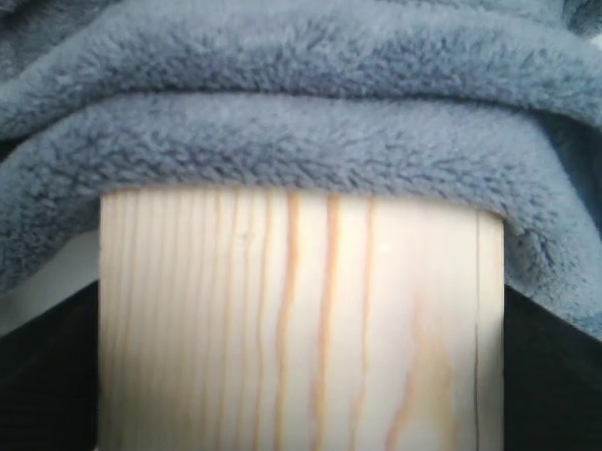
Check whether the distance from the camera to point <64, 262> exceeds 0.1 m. Yes.
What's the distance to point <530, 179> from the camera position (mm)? Its depth is about 87 mm.
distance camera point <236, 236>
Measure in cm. 9 cm.
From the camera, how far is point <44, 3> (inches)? Somewhere near 4 in.
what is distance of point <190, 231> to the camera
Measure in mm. 87 mm or so.
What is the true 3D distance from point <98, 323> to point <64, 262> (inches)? Approximately 3 in.
